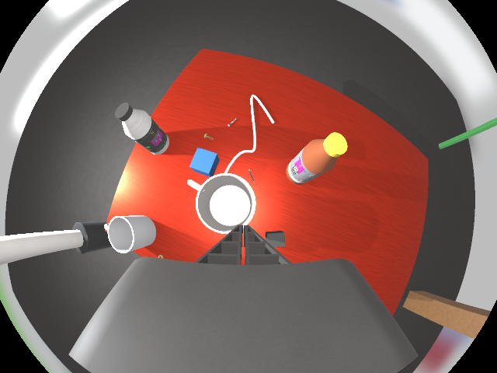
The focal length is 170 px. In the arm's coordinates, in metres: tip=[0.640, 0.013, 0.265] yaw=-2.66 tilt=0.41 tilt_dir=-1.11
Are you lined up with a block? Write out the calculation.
Block: pixel (276, 238)
Where the gripper would land: (242, 218)
Error right in the image ≈ 0.063 m
Error up in the image ≈ -0.035 m
Image right, in the arm's axes = (cos(yaw), sin(yaw)) = (cos(-2.66), sin(-2.66)) = (-0.886, -0.463)
Image up, in the arm's axes = (-sin(yaw), cos(yaw)) = (0.463, -0.886)
Move = error right * image right + error up * image up = 0.063 * (-0.886, -0.463) + (-0.035) * (0.463, -0.886) = (-0.072, 0.002) m
New position = tip + move = (0.640, 0.013) + (-0.072, 0.002) = (0.568, 0.015) m
Distance to move = sqrt((-0.072)^2 + 0.002^2) = 0.072 m
Lined up (within 0.02 m)? 0.072 >= 0.02, so no
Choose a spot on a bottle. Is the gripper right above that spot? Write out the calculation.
Bottle: pixel (316, 158)
Where the gripper would land: (242, 218)
Error right in the image ≈ 0.102 m
Error up in the image ≈ 0.087 m
Image right, in the arm's axes = (cos(yaw), sin(yaw)) = (cos(-2.66), sin(-2.66)) = (-0.886, -0.463)
Image up, in the arm's axes = (-sin(yaw), cos(yaw)) = (0.463, -0.886)
Move = error right * image right + error up * image up = 0.102 * (-0.886, -0.463) + 0.087 * (0.463, -0.886) = (-0.050, -0.124) m
New position = tip + move = (0.640, 0.013) + (-0.050, -0.124) = (0.590, -0.111) m
Distance to move = sqrt((-0.050)^2 + (-0.124)^2) = 0.134 m
Lined up (within 0.02 m)? 0.134 >= 0.02, so no
